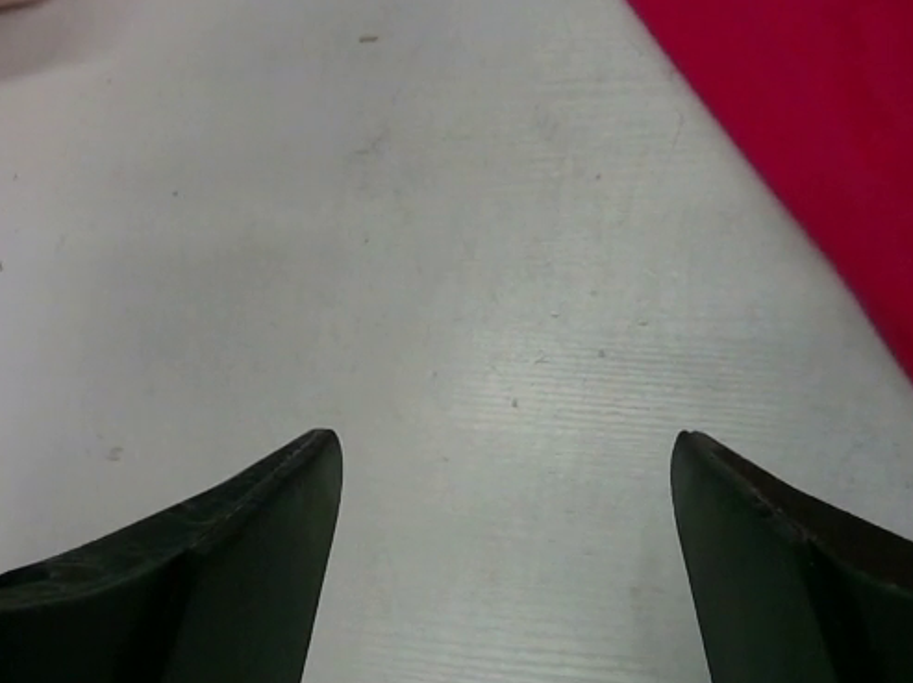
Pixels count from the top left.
- Estimate the left/right move needed to align the gripper with the red cloth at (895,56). [centimetres]
= 14.7 to the right
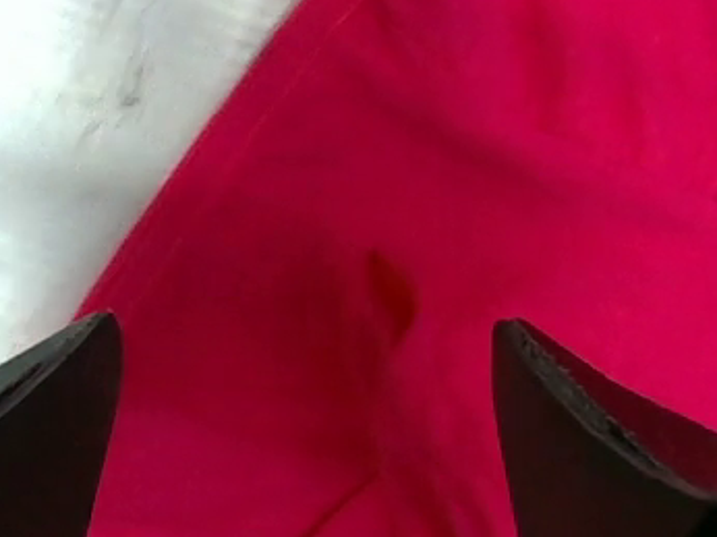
- Estimate the left/right move needed to align the gripper with the red cloth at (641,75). [centimetres]
= 7.4 to the right
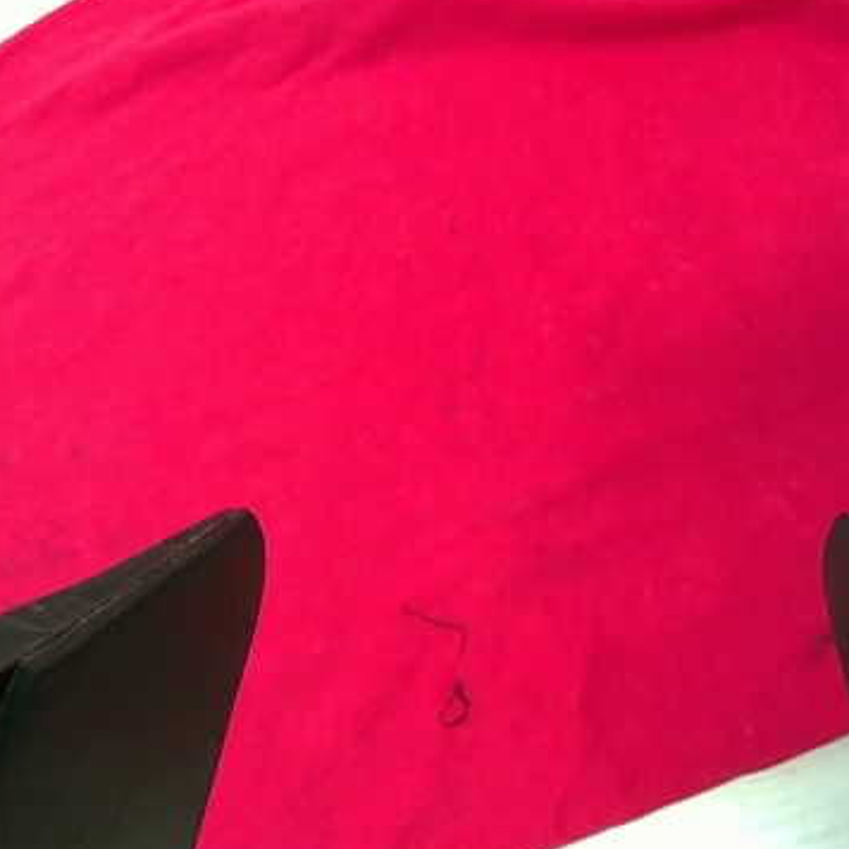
- Estimate the left/right move needed to align the gripper with the red cloth at (513,215). [centimetres]
= 0.8 to the left
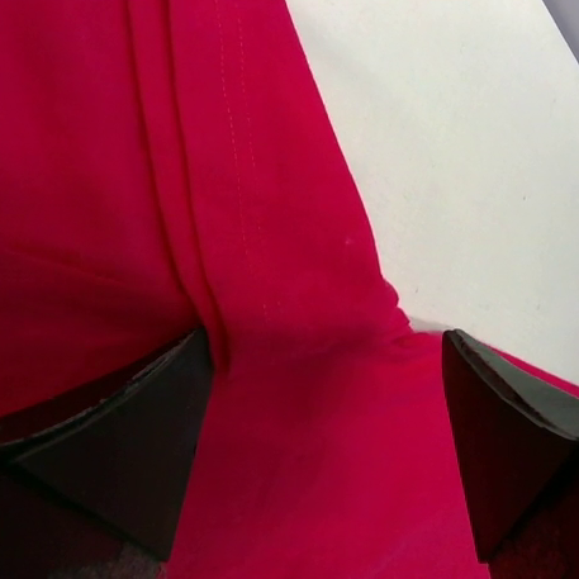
- Estimate the left/right move needed to align the gripper with the red cloth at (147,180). [centimetres]
= 5.1 to the left
